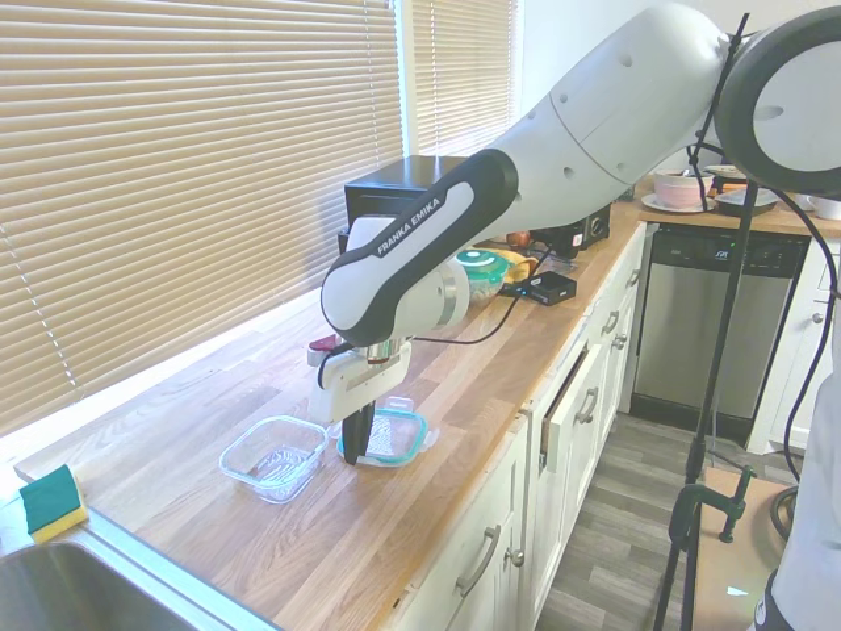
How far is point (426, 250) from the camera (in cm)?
46.6
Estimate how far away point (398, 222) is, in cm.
48.6
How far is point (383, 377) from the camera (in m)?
0.729
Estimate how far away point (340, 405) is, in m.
0.644
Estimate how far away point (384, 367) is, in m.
0.730
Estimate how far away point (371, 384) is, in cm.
70.2
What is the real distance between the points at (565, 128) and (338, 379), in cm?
37.5
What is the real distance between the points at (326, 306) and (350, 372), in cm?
13.2
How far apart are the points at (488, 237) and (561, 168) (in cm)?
8.3
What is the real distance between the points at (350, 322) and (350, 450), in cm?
28.9
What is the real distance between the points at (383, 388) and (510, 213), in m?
0.376
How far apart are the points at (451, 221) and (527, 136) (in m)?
0.094
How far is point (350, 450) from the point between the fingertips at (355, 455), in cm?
1.5
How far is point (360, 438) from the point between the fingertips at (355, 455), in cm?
3.8
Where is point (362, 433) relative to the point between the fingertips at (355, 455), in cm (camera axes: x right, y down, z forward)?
1.2, -3.7, -2.2
